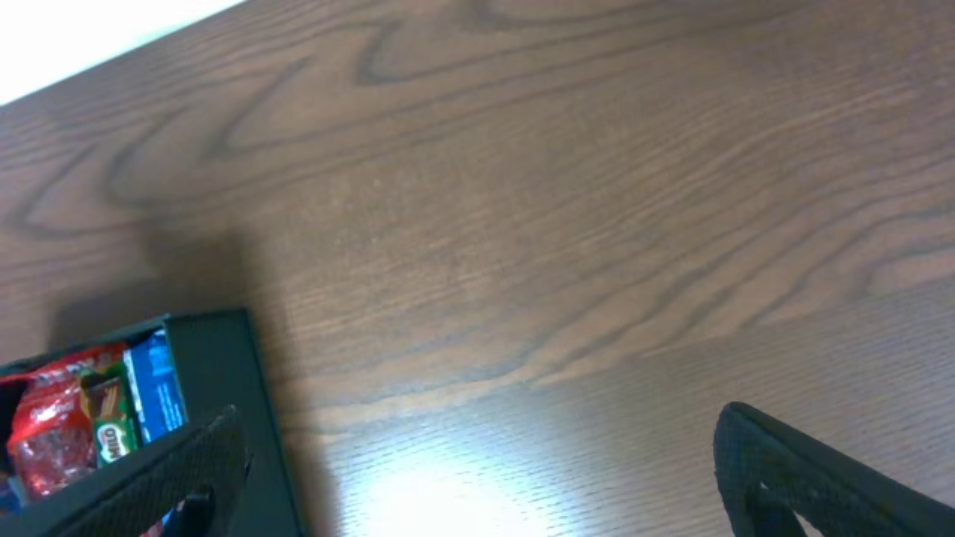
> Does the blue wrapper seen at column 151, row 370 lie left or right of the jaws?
Left.
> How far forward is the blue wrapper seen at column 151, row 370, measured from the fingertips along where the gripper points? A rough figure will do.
0.18 meters.
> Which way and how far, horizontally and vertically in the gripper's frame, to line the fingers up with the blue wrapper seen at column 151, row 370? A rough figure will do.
0.21 meters to the left; 0.12 meters down.
